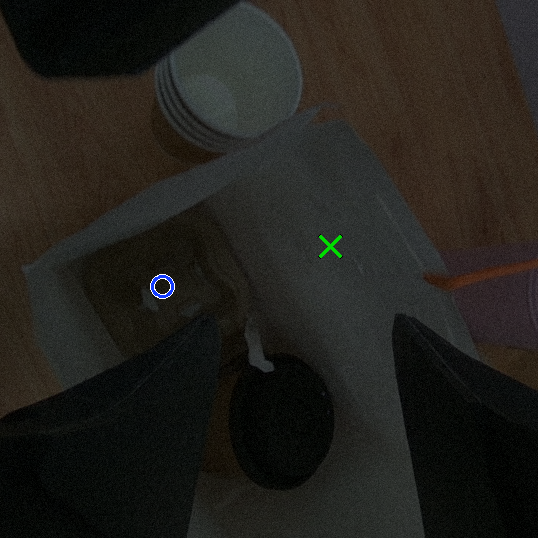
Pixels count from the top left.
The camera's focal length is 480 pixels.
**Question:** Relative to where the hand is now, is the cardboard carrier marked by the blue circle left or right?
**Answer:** Left

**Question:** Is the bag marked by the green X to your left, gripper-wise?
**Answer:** No

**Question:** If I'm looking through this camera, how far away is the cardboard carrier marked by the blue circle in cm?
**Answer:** 38 cm

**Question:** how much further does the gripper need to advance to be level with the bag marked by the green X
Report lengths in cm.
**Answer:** 8 cm

